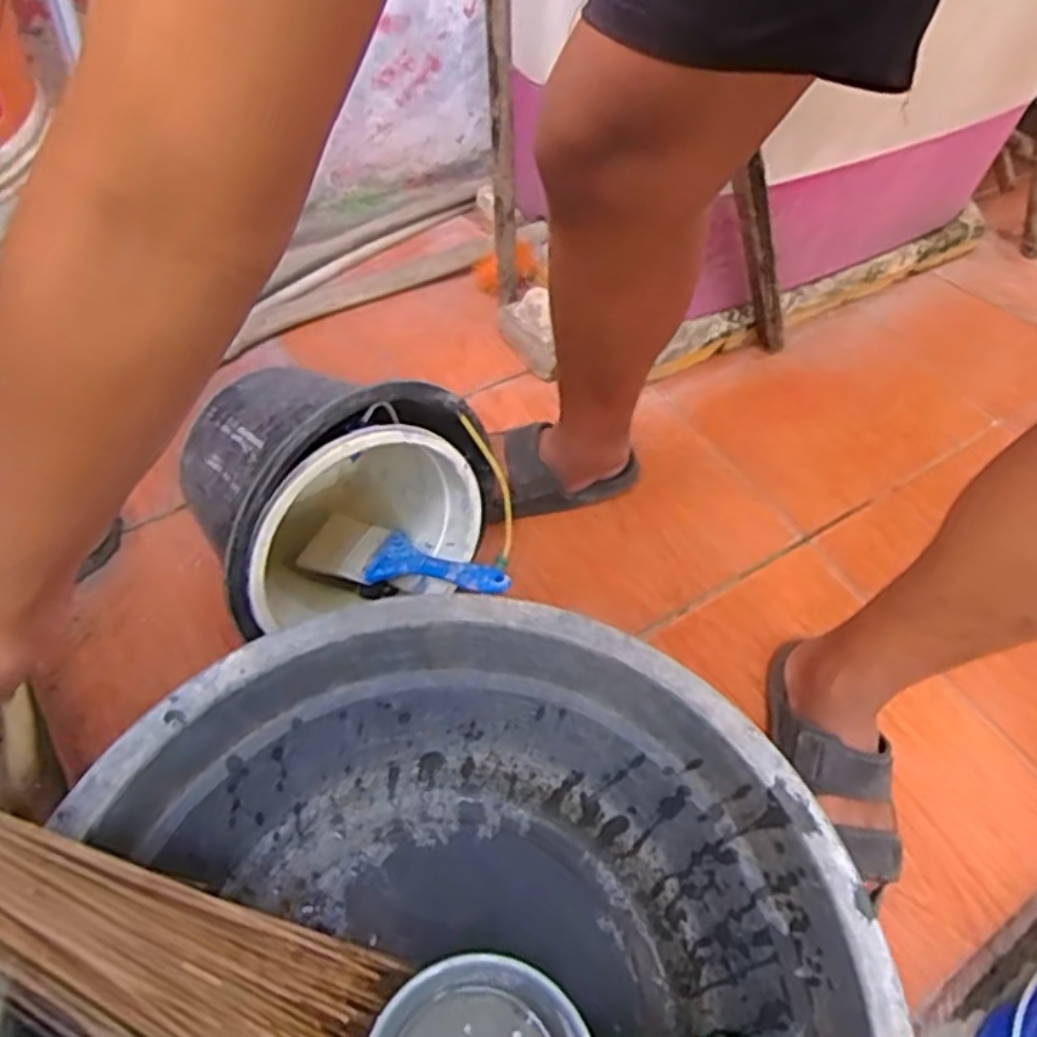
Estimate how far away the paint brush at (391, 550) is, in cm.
80.4
